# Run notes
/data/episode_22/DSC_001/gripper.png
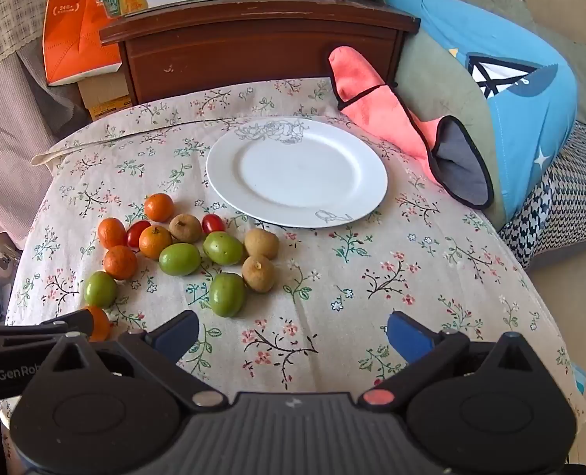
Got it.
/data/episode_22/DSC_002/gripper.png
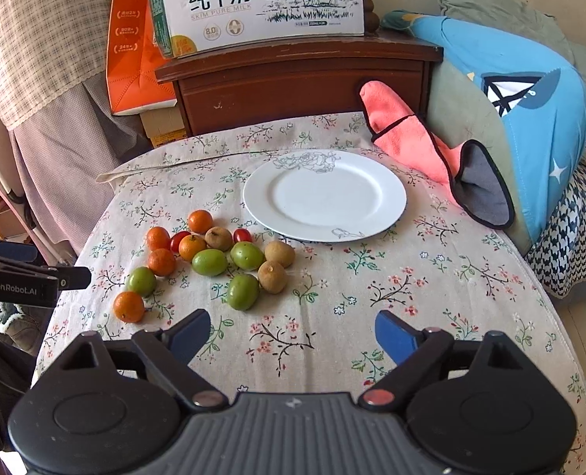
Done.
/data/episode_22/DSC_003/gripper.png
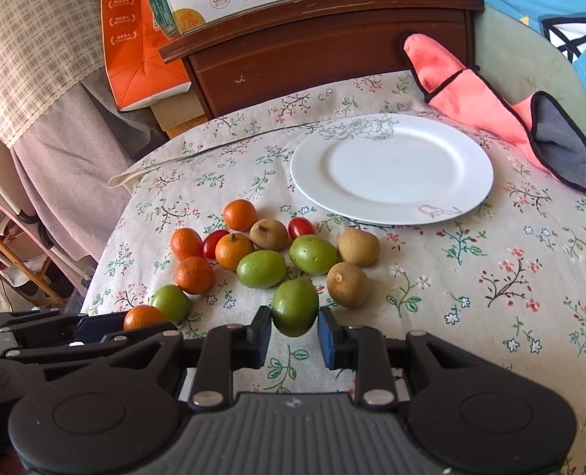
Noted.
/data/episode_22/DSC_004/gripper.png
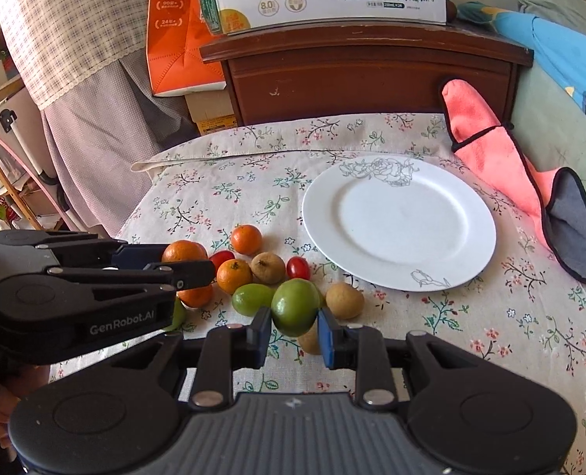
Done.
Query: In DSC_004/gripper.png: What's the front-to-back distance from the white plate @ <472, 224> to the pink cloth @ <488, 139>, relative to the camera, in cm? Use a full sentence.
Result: The camera's distance to the pink cloth @ <488, 139> is greater than its distance to the white plate @ <472, 224> by 5.6 centimetres.
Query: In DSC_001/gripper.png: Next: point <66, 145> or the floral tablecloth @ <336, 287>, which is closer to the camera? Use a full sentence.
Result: Measured from the camera, the closer of point <66, 145> and the floral tablecloth @ <336, 287> is the floral tablecloth @ <336, 287>.
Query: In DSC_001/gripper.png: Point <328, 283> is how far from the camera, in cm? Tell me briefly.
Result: Looking through the camera, point <328, 283> is about 24.2 centimetres away.
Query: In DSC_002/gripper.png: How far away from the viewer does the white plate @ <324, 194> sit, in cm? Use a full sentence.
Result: As far as I can tell, the white plate @ <324, 194> is 36.8 centimetres from the camera.
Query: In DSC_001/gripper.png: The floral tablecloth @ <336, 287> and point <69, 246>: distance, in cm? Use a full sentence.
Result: The distance separating the floral tablecloth @ <336, 287> and point <69, 246> is roughly 28.4 centimetres.
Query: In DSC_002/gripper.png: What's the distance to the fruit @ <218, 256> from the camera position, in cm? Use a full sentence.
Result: Along the camera's viewing axis, the fruit @ <218, 256> is 28.2 centimetres out.
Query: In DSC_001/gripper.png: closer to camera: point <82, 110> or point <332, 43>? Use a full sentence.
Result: Checking point <82, 110> against point <332, 43>, the one with less depth is point <332, 43>.
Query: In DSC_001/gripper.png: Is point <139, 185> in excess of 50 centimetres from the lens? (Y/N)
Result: N
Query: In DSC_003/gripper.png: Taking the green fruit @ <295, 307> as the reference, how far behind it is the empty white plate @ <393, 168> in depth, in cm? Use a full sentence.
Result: The additional distance from the camera to the empty white plate @ <393, 168>, beyond the green fruit @ <295, 307>, is 13.1 centimetres.
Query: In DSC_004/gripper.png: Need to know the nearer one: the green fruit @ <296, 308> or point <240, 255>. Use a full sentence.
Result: Of the green fruit @ <296, 308> and point <240, 255>, nearest the camera position is the green fruit @ <296, 308>.
